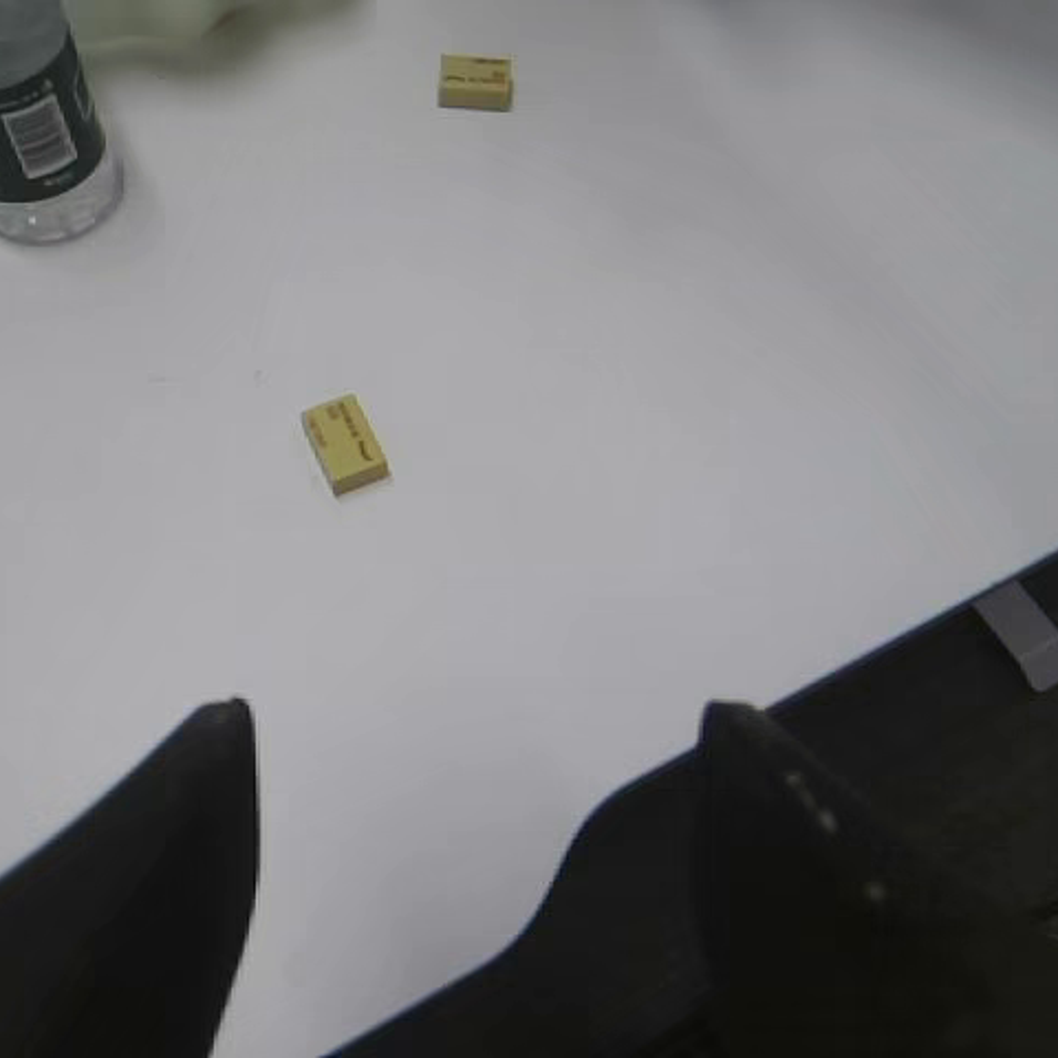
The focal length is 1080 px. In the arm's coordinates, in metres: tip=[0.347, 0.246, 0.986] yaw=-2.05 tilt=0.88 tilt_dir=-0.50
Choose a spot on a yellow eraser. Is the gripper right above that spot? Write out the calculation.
Yellow eraser: at (338, 428)
Going straight down, the gripper lands at: (434, 976)
Error right in the picture: about -0.038 m
Error up in the picture: about 0.177 m
Picture right, in the arm's axes = (cos(yaw), sin(yaw)) = (cos(-2.05), sin(-2.05)) = (-0.461, -0.887)
Picture up, in the arm's axes = (-sin(yaw), cos(yaw)) = (0.887, -0.461)
Move = error right * picture right + error up * picture up = -0.038 * (-0.461, -0.887) + 0.177 * (0.887, -0.461) = (0.175, -0.048) m
Target = tip + move = (0.347, 0.246) + (0.175, -0.048) = (0.522, 0.198) m
Length of the move = sqrt(0.175^2 + (-0.048)^2) = 0.181 m
Lined up (within 0.02 m)? 0.181 >= 0.02, so no
